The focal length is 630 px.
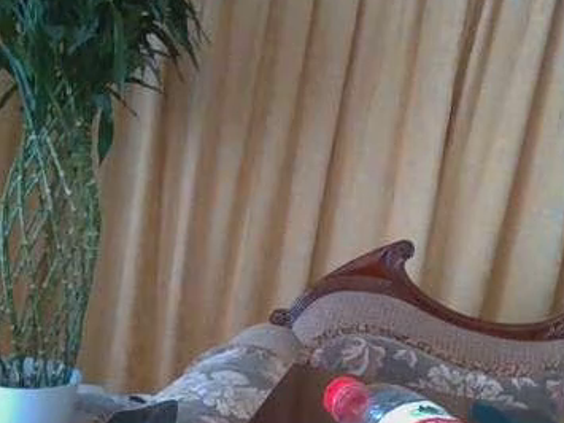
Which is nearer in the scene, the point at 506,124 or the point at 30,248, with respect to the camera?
the point at 30,248

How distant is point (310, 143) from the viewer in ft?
7.71

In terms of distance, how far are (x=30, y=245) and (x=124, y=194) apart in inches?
24.95

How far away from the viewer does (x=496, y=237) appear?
222.5cm

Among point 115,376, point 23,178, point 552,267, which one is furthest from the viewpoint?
point 115,376

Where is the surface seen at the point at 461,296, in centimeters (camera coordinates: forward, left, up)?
(225.7, -65.7, -31.2)

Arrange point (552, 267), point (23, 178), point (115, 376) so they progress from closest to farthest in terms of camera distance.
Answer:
point (23, 178)
point (552, 267)
point (115, 376)

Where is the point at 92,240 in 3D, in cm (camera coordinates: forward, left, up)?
(187.5, 56.2, -9.0)

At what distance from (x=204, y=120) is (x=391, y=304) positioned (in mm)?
1096

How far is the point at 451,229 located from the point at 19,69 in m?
1.51

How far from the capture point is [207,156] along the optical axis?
2.42 meters

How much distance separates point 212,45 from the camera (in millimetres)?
2412

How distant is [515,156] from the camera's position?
7.282 ft

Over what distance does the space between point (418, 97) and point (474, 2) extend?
37.6 centimetres

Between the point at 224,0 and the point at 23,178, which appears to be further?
the point at 224,0

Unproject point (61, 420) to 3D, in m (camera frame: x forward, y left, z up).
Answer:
(1.819, 0.656, -0.621)

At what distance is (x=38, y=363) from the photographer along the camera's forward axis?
1904 mm

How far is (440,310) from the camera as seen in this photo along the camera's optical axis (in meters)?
1.75

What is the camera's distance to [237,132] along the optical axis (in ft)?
7.88

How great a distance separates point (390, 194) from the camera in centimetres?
232.0

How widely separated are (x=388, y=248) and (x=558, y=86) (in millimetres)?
957

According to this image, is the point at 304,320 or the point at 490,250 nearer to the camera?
the point at 304,320

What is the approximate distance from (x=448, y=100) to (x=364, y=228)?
0.54 m
